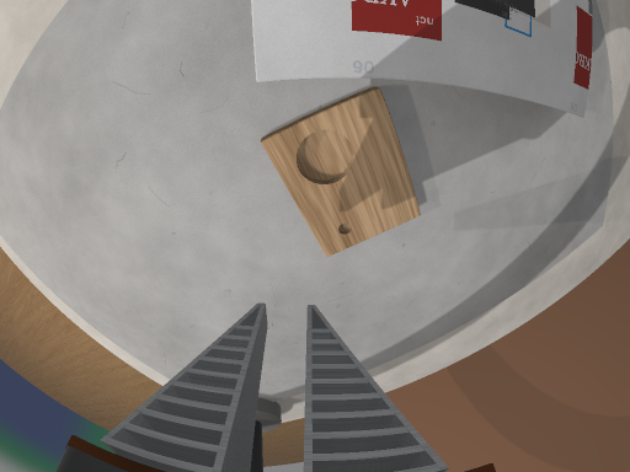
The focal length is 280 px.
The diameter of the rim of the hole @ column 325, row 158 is 0.027 metres.
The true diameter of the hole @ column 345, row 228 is 0.007 metres.
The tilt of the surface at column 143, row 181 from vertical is 90 deg.
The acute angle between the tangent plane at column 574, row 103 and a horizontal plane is 0 deg.
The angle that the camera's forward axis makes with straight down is 34 deg.
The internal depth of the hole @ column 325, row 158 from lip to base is 0.005 metres.
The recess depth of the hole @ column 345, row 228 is 0.003 metres.
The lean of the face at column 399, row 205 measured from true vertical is 90 deg.
